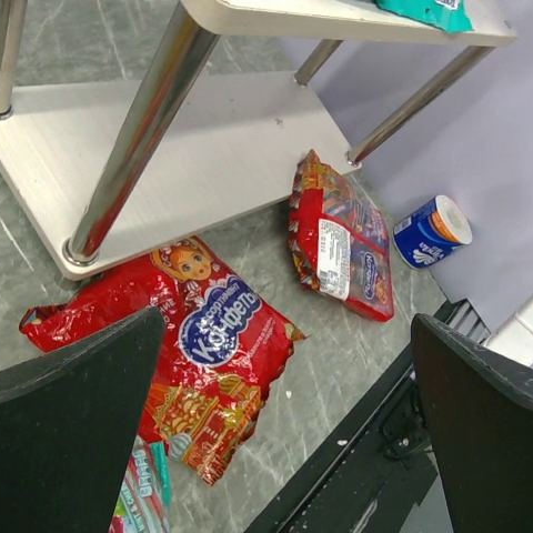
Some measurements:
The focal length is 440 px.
**What's the fingertip-to-target distance if the target is the shelf leg at x=185, y=47? Reply in plain English.**
Around 0.148 m to the shelf leg at x=185, y=47.

**How far in front of the end effector tip, along its axis, is the red candy bag at x=339, y=241? Reply in plain English.**
Still 0.318 m.

**How big is the sideways gap from the hand to the red candy bag at x=339, y=241, and which way? Reply in plain English.**
Best guess: 0.052 m to the right.

